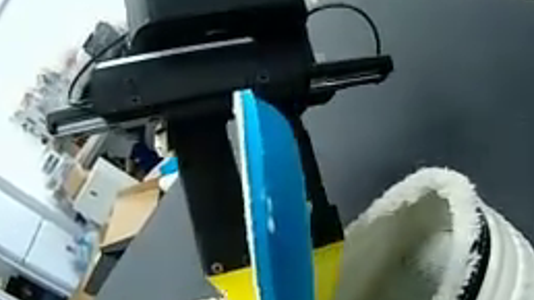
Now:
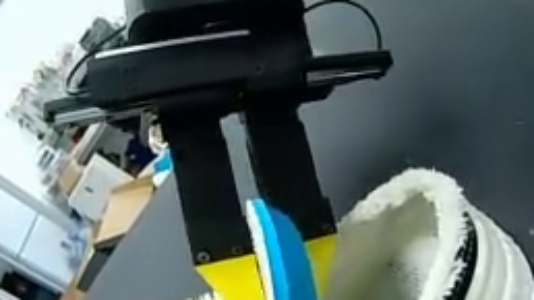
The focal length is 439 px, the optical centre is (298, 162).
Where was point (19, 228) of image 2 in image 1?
[24, 233]
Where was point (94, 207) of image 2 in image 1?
[99, 211]
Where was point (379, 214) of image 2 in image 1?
[395, 211]
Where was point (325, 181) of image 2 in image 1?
[332, 186]
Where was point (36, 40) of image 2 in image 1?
[39, 45]
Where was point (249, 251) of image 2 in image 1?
moved
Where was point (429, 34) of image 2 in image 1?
[437, 37]
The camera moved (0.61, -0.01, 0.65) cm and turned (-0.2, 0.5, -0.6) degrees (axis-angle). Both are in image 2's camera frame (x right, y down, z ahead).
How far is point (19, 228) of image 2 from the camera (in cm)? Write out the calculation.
Match in image 1: (24, 233)
Lens distortion: too large to triangulate
Depth ≈ 365.6 cm
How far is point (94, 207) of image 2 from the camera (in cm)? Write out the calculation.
Match in image 1: (99, 211)
Lens distortion: too large to triangulate
Depth ≈ 371.7 cm
